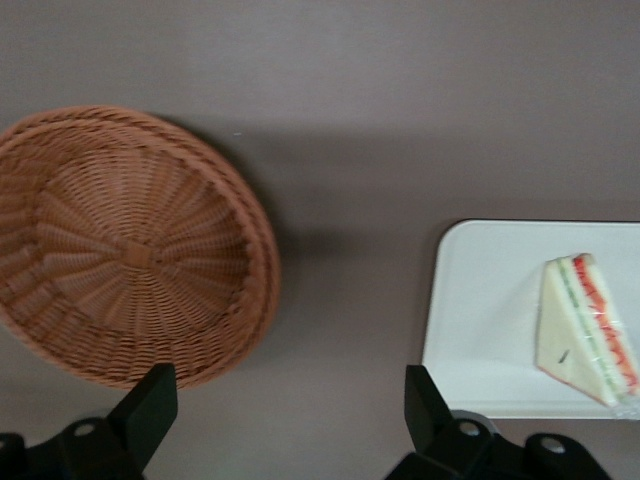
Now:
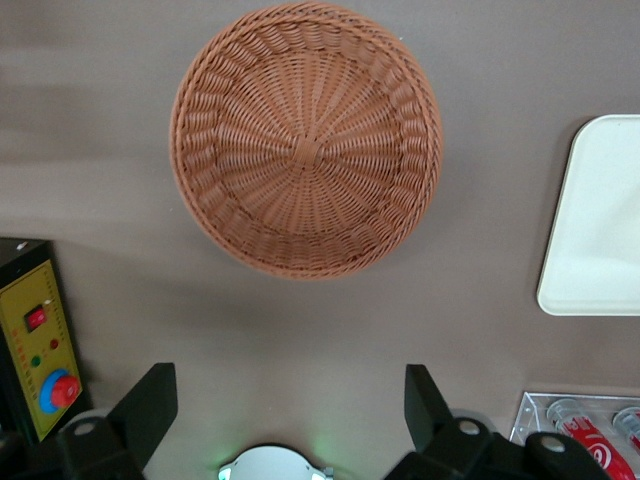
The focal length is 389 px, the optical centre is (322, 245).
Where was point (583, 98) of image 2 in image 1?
[446, 200]
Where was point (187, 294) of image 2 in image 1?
[31, 393]
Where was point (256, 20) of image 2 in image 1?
[44, 122]
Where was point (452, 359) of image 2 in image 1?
[335, 458]
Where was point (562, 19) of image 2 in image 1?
[413, 120]
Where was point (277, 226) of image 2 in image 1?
[120, 328]
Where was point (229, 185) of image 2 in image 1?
[58, 285]
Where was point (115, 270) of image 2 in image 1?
out of view
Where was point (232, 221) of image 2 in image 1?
[62, 326]
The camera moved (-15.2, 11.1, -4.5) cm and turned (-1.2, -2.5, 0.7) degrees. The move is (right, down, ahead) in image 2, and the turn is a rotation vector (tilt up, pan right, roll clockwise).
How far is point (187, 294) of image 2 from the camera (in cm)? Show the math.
Same point in image 1: (31, 393)
Lens distortion: small
With the camera's turn undone = (31, 393) rotated by (1.2, 2.5, -0.7) degrees = (60, 383)
Parallax in x = 60 - 187 = -127 px
Pixels from centre = 60 - 322 = -262 px
Depth = (focal length * move right - pixels from centre * move ahead) / parallax = (389 * (-15.2) - (-262) * (-4.5)) / (-127) = (-5912.8 - 1179) / (-127) = -7091.8 / (-127) = 55.8 cm
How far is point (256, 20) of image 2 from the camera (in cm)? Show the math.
Same point in image 1: (44, 122)
Lens distortion: small
With the camera's turn undone = (44, 122) rotated by (1.2, 2.5, -0.7) degrees = (66, 120)
Parallax in x = 66 - 256 = -190 px
Pixels from centre = 66 - 322 = -256 px
Depth = (focal length * move right - pixels from centre * move ahead) / parallax = (389 * (-15.2) - (-256) * (-4.5)) / (-190) = (-5912.8 - 1152) / (-190) = -7064.8 / (-190) = 37.2 cm
